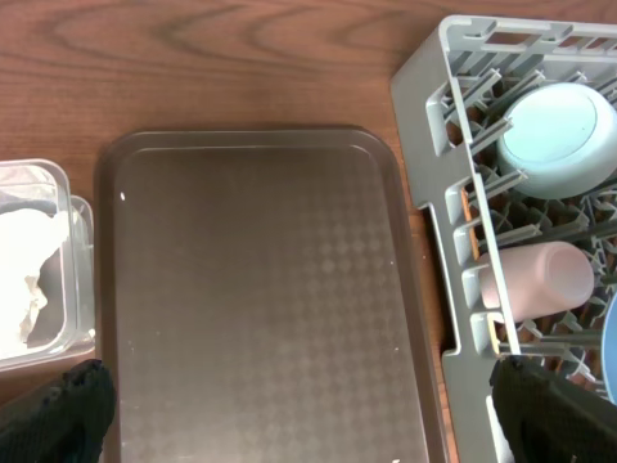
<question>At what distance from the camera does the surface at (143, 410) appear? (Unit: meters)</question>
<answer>Approximately 0.346 m</answer>
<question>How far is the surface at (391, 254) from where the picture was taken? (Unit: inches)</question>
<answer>Approximately 17.2 in</answer>
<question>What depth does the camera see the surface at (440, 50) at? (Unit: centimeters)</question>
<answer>Approximately 39.6 cm</answer>
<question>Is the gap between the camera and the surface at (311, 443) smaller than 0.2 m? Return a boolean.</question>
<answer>False</answer>
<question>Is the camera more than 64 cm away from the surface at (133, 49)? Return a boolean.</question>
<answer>False</answer>
